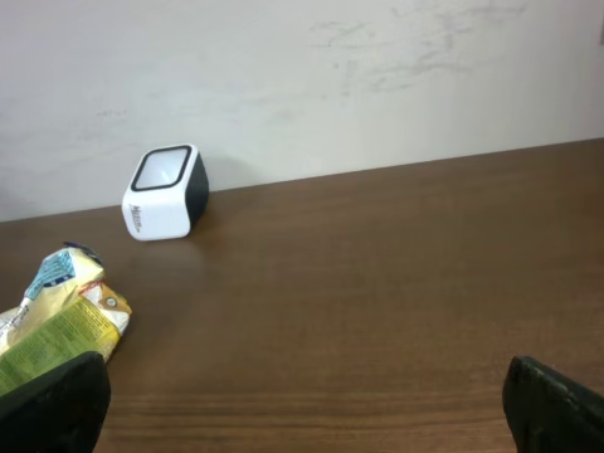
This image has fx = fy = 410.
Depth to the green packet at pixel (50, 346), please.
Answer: 31.1 cm.
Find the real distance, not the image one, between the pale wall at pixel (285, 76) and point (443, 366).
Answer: 43.1 cm.
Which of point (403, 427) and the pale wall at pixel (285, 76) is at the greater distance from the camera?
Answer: The pale wall at pixel (285, 76).
